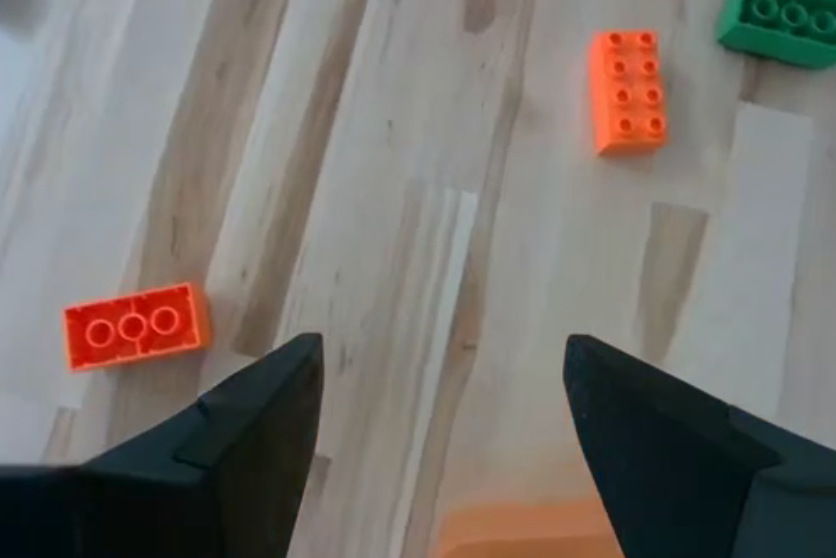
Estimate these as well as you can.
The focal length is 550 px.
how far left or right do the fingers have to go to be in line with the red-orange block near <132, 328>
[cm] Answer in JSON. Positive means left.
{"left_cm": 14.4}
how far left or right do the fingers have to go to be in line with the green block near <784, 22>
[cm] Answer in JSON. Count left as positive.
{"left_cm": -19.6}
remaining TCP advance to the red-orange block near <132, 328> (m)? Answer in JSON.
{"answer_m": 0.144}
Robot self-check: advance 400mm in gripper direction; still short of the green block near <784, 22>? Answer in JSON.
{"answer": false}
